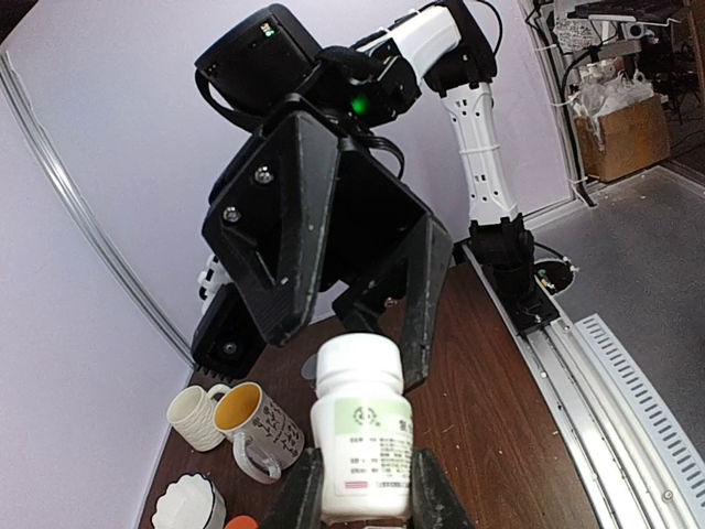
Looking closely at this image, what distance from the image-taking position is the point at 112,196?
0.691 meters

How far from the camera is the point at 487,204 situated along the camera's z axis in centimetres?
47.5

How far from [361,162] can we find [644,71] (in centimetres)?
88.0

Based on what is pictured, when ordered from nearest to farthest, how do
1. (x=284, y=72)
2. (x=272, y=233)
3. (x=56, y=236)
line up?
1. (x=272, y=233)
2. (x=284, y=72)
3. (x=56, y=236)

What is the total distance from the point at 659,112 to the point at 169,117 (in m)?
1.059

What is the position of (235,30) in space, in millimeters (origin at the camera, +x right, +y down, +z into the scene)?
(-70, -134, 164)

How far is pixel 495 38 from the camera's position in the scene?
0.557m

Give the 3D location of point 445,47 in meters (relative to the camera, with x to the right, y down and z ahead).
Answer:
(0.092, -0.253, 0.352)

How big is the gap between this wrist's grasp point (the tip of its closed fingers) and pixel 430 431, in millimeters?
397

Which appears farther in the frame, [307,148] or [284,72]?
[284,72]

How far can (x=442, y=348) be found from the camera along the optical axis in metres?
0.562

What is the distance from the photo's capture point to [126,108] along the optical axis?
1.963ft

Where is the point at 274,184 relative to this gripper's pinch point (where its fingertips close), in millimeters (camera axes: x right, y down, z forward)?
(-33, -87, 38)

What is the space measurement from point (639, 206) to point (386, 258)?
0.682 metres

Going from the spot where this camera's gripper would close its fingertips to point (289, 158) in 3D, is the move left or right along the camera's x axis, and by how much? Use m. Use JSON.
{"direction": "left", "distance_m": 0.025}

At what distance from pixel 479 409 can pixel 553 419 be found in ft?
0.322

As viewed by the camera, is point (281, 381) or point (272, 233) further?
point (281, 381)

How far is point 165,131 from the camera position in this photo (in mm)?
631

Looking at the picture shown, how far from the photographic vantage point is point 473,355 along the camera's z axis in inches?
20.55

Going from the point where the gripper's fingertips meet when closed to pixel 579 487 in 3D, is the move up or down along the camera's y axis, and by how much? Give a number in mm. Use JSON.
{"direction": "down", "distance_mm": 167}

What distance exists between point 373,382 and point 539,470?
0.358 metres

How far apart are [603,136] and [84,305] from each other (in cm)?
115.6

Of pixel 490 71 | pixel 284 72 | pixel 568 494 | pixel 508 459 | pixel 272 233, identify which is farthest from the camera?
pixel 490 71

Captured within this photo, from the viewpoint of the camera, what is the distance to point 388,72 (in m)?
0.233

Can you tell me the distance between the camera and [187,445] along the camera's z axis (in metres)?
0.621

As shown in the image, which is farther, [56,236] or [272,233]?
[56,236]

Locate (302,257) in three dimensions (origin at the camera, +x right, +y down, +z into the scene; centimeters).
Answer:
(-1.6, -0.5, 9.5)
